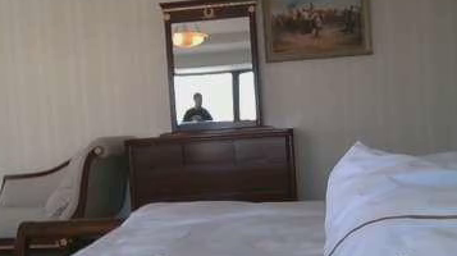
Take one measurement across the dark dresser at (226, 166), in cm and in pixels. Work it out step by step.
Actual size ≈ 112.0 cm
Opposite edges: (130, 172), (293, 163)
Apparent size = √((293 - 130)² + (172 - 163)²) = 163 px
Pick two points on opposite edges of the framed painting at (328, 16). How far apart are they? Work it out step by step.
Actual size ≈ 76.4 cm
Opposite edges: (264, 22), (367, 13)
Apparent size = √((367 - 264)² + (22 - 13)²) = 103 px
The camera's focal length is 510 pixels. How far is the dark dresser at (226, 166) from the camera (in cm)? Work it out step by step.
Distance from the camera = focal length × actual size / apparent size = 510 × 112.0 / 163 = 350.4 cm
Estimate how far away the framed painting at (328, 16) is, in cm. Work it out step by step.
Distance from the camera = focal length × actual size / apparent size = 510 × 76.4 / 103 = 378.3 cm
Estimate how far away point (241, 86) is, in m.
3.798
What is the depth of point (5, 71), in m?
3.987
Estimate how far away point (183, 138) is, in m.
3.416
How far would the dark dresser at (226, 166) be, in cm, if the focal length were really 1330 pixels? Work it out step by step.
Distance from the camera = focal length × actual size / apparent size = 1330 × 112.0 / 163 = 913.9 cm
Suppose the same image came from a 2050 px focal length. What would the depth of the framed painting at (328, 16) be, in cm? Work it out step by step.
Distance from the camera = focal length × actual size / apparent size = 2050 × 76.4 / 103 = 1520.6 cm
